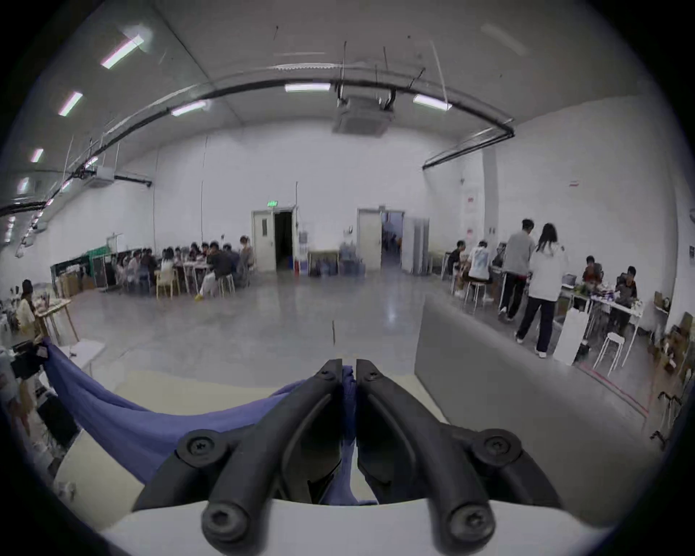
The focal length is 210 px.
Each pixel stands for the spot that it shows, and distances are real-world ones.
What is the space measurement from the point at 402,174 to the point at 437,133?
2.526m

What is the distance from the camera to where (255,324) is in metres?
2.894

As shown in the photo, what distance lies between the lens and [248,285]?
16.823 feet

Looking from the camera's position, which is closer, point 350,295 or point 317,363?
point 317,363

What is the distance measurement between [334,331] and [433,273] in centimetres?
496.8

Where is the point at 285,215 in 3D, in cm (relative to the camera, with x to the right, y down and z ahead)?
(-214.9, -221.2, 679.0)

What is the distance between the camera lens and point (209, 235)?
19.764 ft

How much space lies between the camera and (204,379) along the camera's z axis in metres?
1.540

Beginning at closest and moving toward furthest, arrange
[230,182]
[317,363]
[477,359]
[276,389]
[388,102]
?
[477,359], [276,389], [317,363], [388,102], [230,182]

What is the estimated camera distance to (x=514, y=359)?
1.485 feet

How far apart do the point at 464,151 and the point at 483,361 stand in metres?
6.109

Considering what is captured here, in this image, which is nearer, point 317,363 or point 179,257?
point 317,363

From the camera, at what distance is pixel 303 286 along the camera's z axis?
512.4 cm

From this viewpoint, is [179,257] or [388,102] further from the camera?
[179,257]

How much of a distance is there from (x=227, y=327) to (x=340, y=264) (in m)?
4.115

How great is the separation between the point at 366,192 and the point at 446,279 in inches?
153.55

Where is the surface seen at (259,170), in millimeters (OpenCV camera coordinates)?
(-2932, -3597, 5877)

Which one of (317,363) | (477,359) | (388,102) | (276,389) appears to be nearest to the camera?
(477,359)

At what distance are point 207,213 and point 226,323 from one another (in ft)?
16.845

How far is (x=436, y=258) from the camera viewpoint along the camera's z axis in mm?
6849

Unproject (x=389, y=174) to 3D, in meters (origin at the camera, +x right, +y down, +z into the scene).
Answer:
(1.495, -3.667, 6.571)

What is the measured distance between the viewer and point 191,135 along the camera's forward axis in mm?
4843

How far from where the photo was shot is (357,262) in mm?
6226
